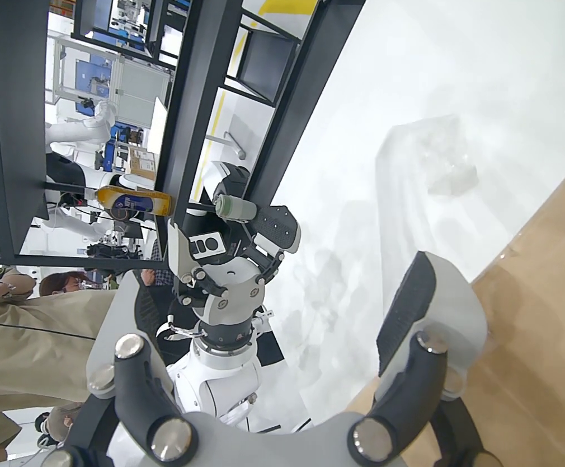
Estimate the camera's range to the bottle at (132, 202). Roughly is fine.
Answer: 70 cm
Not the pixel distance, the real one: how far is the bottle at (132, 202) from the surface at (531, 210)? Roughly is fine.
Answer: 77 cm
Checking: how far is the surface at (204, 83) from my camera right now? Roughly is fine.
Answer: 51 cm
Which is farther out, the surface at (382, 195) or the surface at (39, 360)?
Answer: the surface at (39, 360)
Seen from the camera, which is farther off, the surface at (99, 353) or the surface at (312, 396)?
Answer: the surface at (312, 396)
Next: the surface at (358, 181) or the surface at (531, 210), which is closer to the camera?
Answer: the surface at (531, 210)
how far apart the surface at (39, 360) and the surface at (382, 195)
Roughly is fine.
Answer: 89 cm
